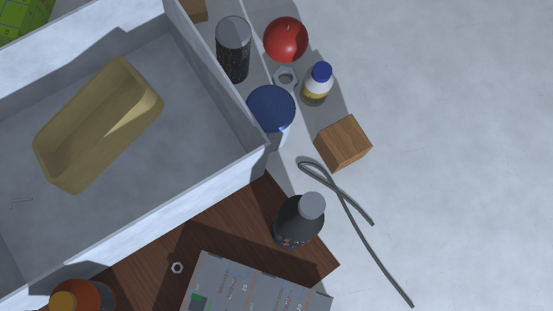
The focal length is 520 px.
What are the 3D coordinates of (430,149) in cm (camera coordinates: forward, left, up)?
(86.4, -25.2, 0.9)

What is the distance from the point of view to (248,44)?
0.754m

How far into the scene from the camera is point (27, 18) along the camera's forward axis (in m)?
0.797

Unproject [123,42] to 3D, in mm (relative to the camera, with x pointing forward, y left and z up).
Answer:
(822, 246, 182)

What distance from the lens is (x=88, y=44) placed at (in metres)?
0.771

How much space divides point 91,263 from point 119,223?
11.4 centimetres

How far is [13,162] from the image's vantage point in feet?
2.603

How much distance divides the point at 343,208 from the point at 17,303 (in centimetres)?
48.8

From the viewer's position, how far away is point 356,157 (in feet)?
2.637

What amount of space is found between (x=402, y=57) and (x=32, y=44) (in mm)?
589

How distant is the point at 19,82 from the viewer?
0.748 meters

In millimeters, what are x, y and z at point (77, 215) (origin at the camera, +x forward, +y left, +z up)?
(780, 310, -93)

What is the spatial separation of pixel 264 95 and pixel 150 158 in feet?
0.710

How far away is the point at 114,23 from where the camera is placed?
0.765 m

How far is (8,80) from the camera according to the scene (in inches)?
28.73

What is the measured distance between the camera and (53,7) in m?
0.877
